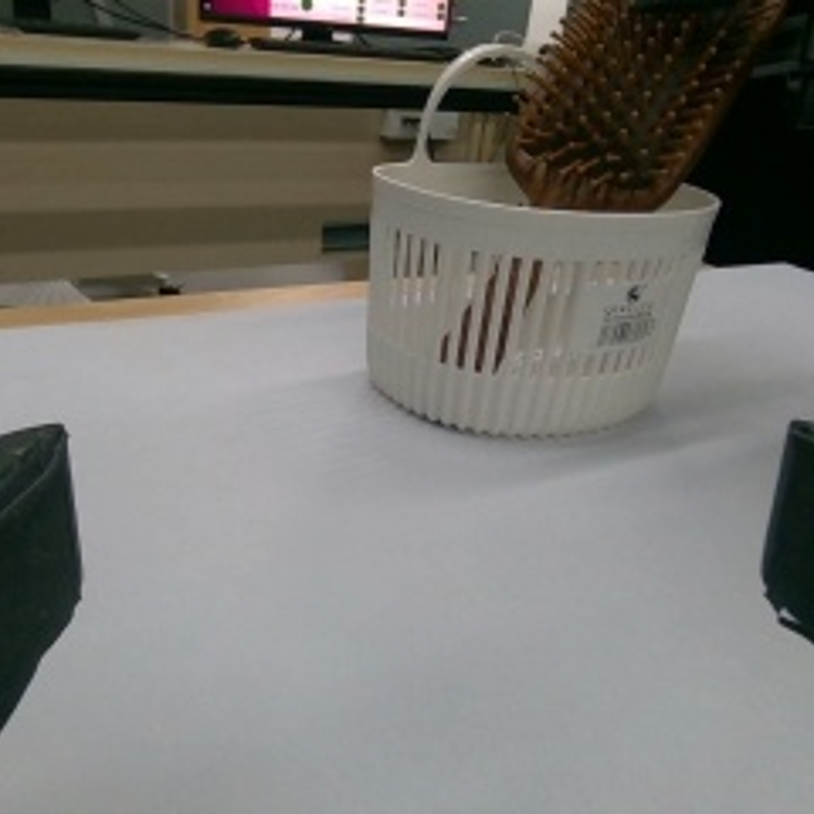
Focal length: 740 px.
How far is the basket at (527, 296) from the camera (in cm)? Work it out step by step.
True size ≈ 14.1 cm
Edge pixels: (375, 201), (684, 304)
Apparent size = √((684 − 375)² + (304 − 201)²) = 326 px
Distance from the camera = focal length × true size / apparent size = 740 × 14.1 / 326 = 32.0 cm
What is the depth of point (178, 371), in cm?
36.8
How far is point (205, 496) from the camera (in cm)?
27.1
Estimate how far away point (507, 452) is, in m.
0.32
